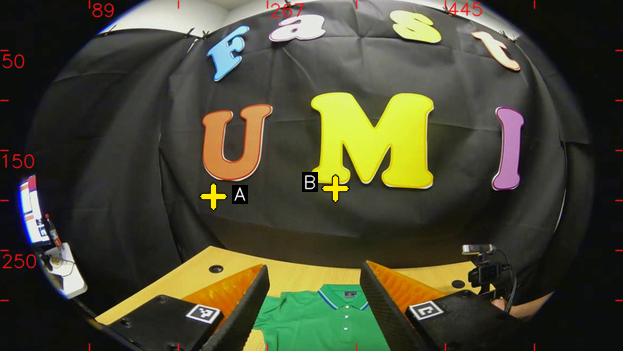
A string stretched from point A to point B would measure 44 centimetres.
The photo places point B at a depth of 45 centimetres.
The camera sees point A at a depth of 56 centimetres.
